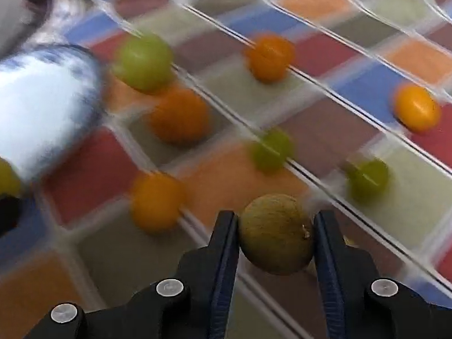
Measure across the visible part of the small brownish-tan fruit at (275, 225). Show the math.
Real size ~ 2.7 cm
Edge pixels: (274, 193), (277, 275)
Size in pixels = sqrt((277 - 274)**2 + (275 - 193)**2) = 82 px
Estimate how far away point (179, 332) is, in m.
0.064
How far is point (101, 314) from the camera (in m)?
0.067
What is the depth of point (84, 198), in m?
0.214
